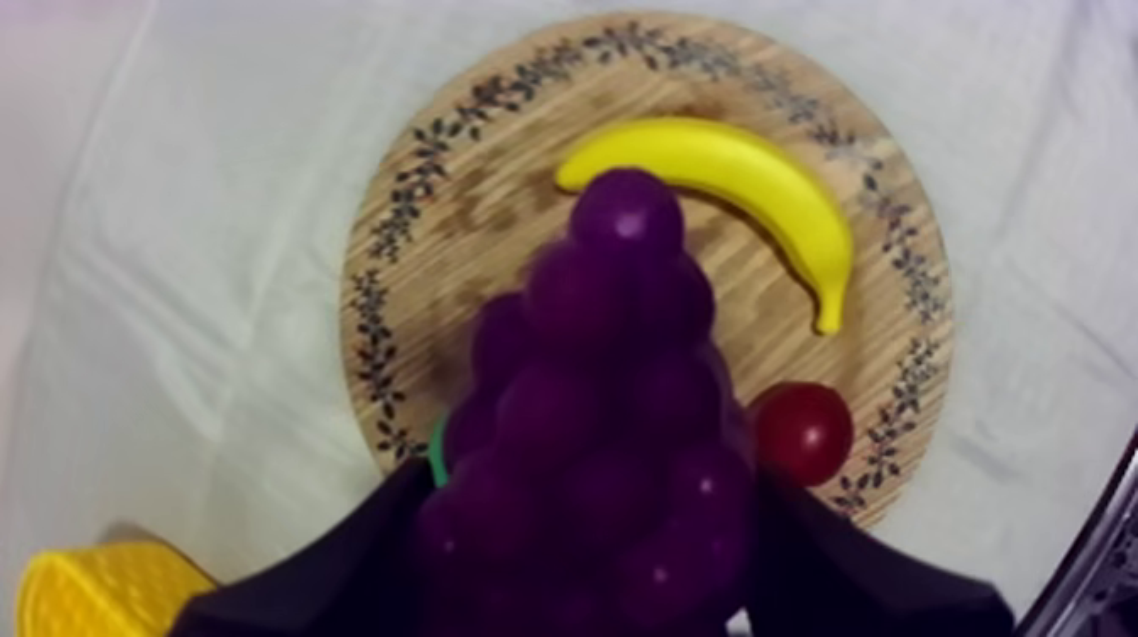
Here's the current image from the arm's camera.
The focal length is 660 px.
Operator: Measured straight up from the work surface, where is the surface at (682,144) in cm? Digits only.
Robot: 3.8
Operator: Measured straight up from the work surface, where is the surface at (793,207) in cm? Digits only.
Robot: 3.7
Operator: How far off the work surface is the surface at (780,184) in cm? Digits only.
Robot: 3.8
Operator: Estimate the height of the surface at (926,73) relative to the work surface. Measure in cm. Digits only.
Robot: 0.0
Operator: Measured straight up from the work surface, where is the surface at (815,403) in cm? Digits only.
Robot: 3.8
